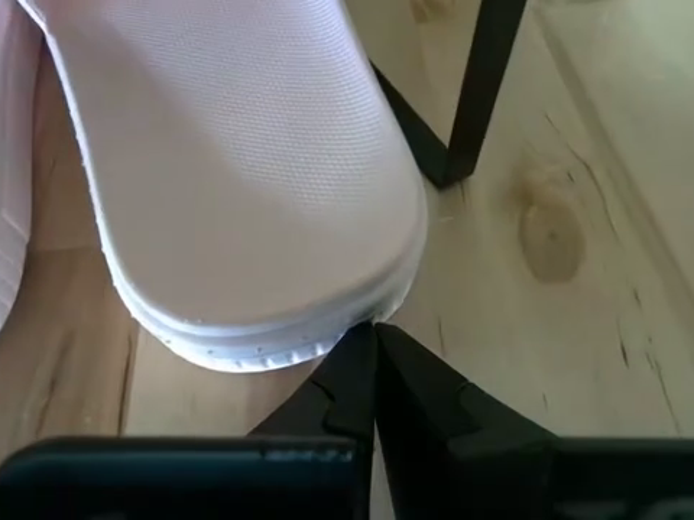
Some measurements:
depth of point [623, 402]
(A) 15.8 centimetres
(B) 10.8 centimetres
(B) 10.8 centimetres
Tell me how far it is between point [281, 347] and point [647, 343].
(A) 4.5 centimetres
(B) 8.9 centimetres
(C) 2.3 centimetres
(B) 8.9 centimetres
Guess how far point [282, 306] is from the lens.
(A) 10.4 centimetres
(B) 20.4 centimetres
(A) 10.4 centimetres
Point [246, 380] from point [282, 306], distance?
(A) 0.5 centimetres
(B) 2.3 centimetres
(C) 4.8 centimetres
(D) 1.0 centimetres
(B) 2.3 centimetres
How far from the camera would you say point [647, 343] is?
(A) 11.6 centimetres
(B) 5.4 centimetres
(A) 11.6 centimetres
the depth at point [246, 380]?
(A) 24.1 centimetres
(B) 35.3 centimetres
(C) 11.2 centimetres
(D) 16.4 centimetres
(C) 11.2 centimetres
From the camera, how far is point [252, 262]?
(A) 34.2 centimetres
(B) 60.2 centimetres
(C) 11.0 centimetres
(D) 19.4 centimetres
(C) 11.0 centimetres
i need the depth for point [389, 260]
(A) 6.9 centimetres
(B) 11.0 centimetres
(B) 11.0 centimetres
